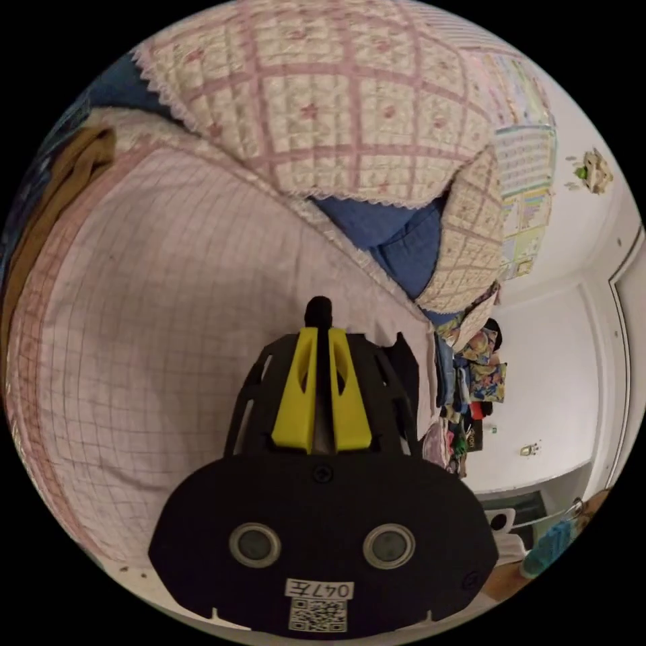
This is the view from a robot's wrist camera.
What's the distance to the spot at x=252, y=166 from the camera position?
0.324 metres
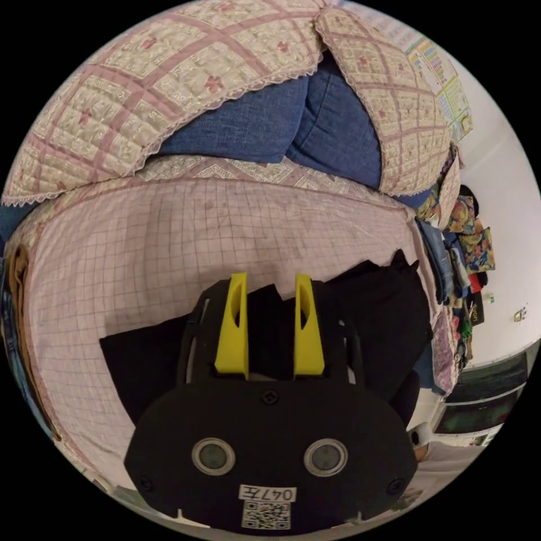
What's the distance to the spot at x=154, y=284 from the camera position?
0.220 metres
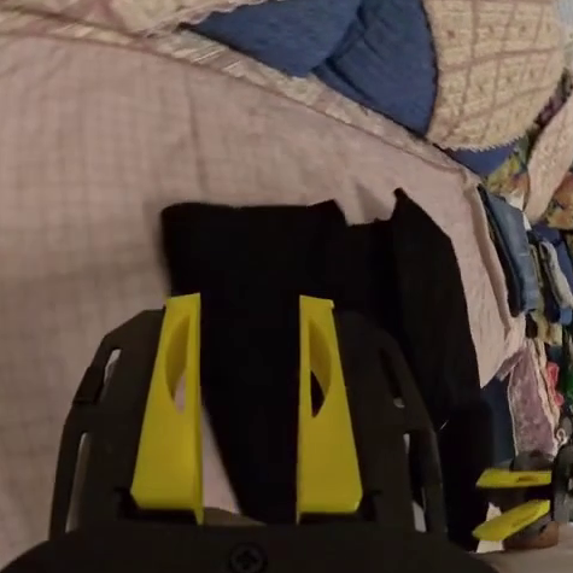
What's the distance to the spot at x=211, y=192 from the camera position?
0.432 metres
